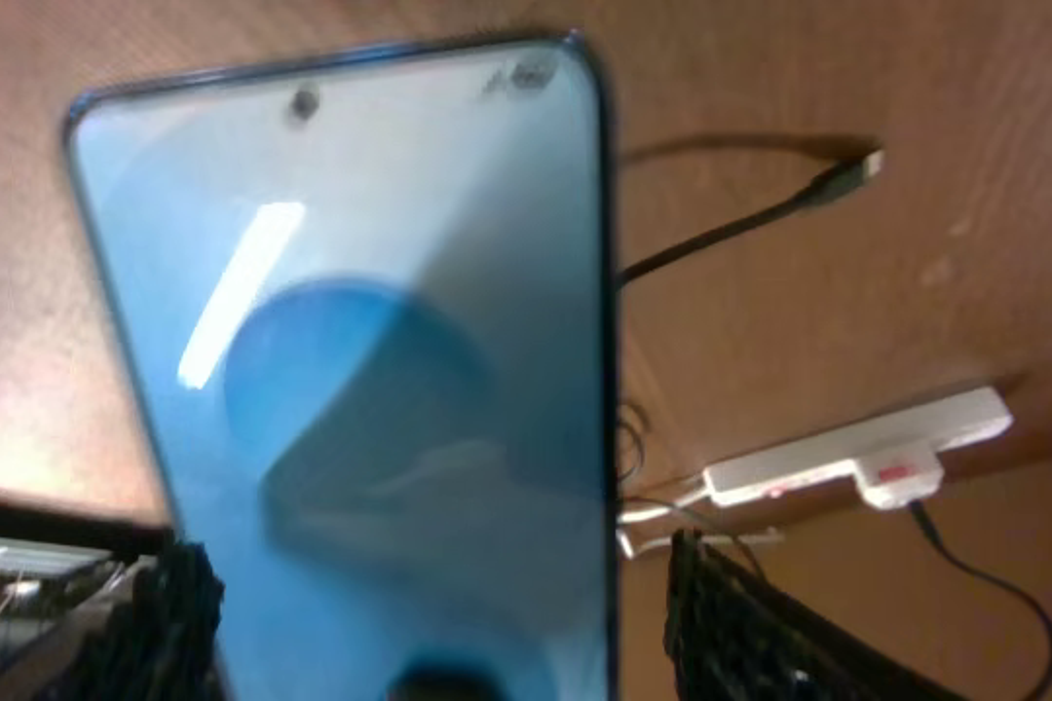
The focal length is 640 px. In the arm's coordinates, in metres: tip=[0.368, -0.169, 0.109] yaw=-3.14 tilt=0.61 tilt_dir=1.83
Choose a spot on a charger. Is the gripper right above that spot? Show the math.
Charger: at (832, 185)
Spot straight below the gripper: (361, 72)
Error right in the picture ≈ 0.156 m
Error up in the picture ≈ -0.057 m
Picture right, in the arm's axes = (cos(yaw), sin(yaw)) = (cos(-3.14), sin(-3.14)) = (-1.000, -0.002)
Picture up, in the arm's axes = (-sin(yaw), cos(yaw)) = (0.002, -1.000)
Move = error right × picture right + error up × picture up = 0.156 × (-1.000, -0.002) + (-0.057) × (0.002, -1.000) = (-0.156, 0.057) m
New position = tip + move = (0.368, -0.169) + (-0.156, 0.057) = (0.212, -0.112) m
Distance to move = √((-0.156)² + 0.057²) = 0.166 m
Lined up (within 0.02 m)? 0.166 ≥ 0.02, so no
